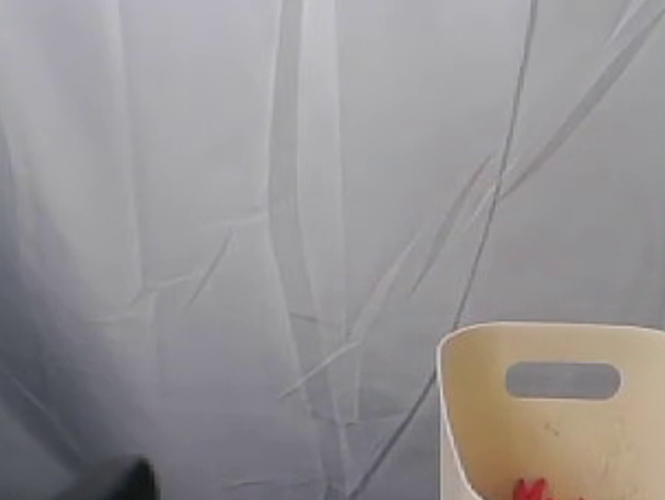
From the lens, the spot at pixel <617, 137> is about 31 in away.
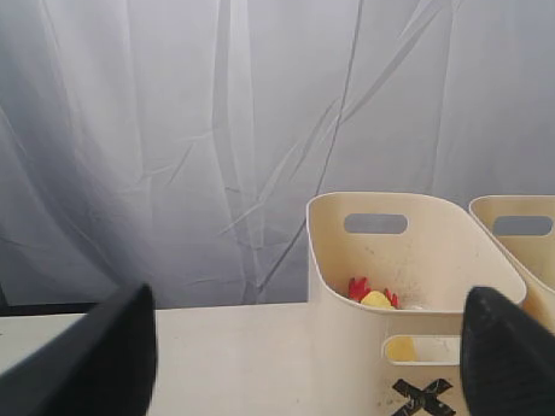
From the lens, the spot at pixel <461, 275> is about 25 in away.
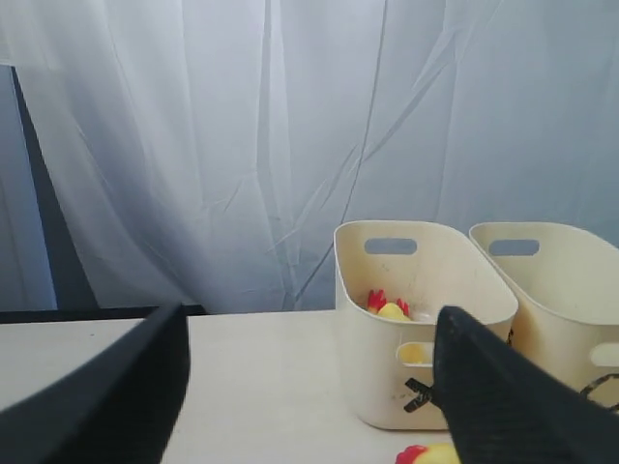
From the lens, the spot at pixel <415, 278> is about 28 in away.
